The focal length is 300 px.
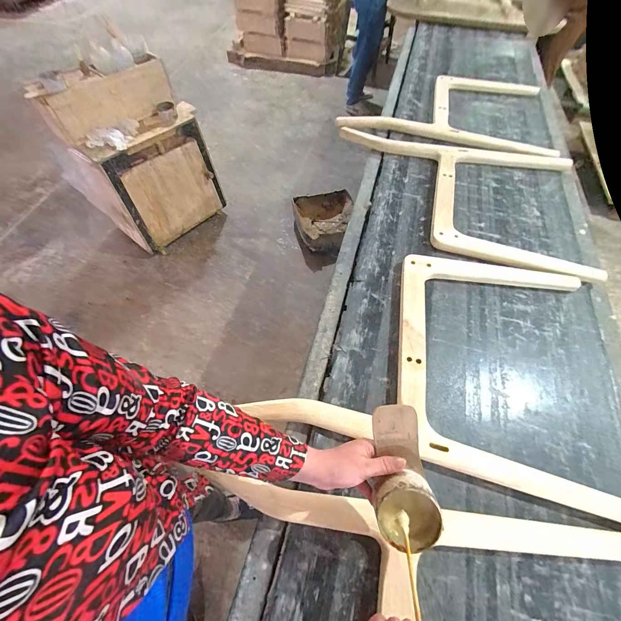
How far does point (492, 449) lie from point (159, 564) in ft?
1.827

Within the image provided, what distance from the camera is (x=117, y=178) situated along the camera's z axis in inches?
48.97

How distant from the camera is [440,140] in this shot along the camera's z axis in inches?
43.63

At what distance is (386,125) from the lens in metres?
1.149

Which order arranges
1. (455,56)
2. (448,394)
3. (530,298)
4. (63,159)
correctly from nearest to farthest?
1. (448,394)
2. (530,298)
3. (63,159)
4. (455,56)

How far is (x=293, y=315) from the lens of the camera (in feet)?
5.017

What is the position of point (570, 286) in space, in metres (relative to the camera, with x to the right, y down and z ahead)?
(0.643, -0.060, 0.734)

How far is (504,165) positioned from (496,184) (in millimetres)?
114

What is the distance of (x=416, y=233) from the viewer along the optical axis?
855mm

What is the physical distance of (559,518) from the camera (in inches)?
19.68

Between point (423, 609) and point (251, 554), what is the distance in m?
0.272

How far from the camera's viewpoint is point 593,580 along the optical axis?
0.461 meters

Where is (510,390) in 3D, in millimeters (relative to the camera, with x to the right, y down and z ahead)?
(415, 167, 617)

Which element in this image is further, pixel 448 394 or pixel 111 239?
pixel 111 239

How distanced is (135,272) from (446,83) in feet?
5.723

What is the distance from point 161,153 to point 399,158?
1.024m

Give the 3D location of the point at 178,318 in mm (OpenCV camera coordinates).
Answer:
(-663, 42, 1488)

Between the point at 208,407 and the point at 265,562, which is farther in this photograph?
the point at 265,562

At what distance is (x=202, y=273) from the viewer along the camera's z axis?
163.1 centimetres

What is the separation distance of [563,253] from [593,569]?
71.0 centimetres

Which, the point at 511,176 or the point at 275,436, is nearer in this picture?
the point at 275,436

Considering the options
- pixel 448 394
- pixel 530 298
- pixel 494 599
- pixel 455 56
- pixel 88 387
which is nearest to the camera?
pixel 88 387

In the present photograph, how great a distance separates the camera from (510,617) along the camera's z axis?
44.0 cm
